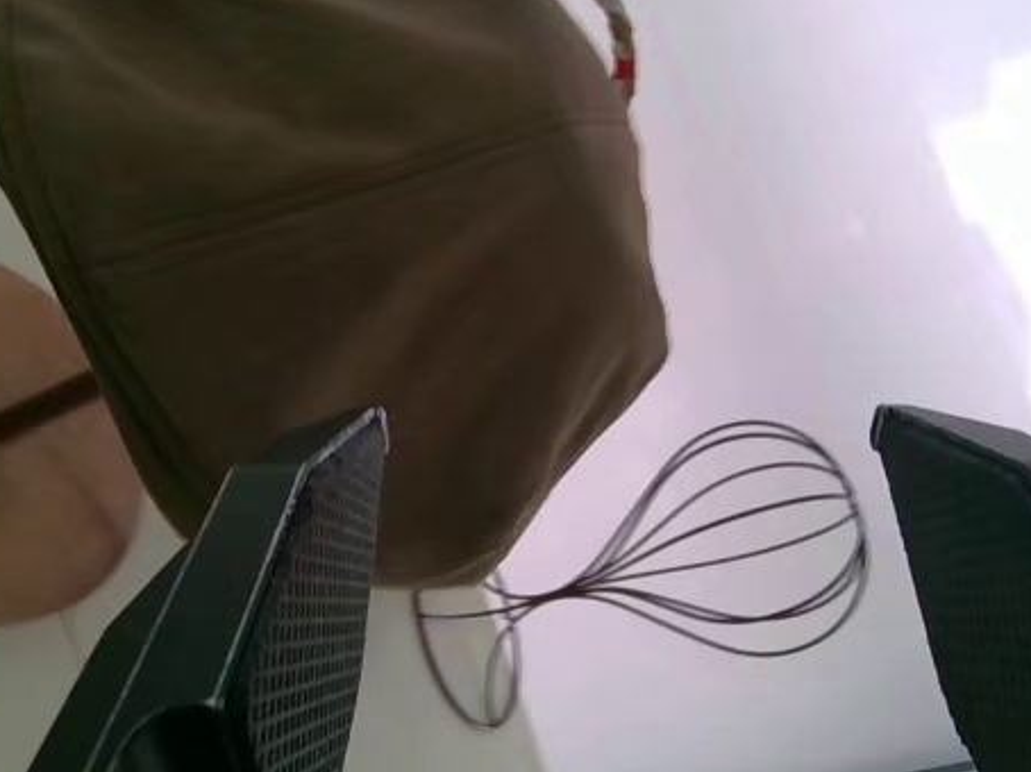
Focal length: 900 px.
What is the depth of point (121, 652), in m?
0.06
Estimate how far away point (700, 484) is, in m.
0.71
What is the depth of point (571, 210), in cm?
20.5
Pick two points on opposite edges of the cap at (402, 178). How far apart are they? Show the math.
True size ≈ 13.7 cm
Edge pixels: (82, 340), (608, 75)
Size in the image = sqrt((608 - 82)^2 + (340 - 75)^2) = 589 px
